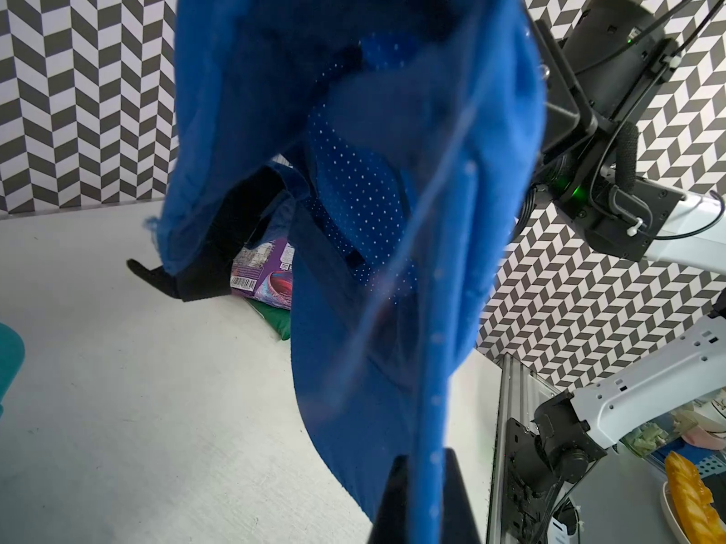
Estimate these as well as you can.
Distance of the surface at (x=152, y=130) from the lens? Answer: Approximately 52 cm
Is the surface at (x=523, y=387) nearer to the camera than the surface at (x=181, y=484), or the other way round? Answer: The surface at (x=181, y=484)
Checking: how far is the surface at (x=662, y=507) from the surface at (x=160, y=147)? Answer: Approximately 105 cm
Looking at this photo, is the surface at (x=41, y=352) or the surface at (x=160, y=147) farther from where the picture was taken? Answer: The surface at (x=160, y=147)
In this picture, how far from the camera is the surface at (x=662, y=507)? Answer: Approximately 47 cm
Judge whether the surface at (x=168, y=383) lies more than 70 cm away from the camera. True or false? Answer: False
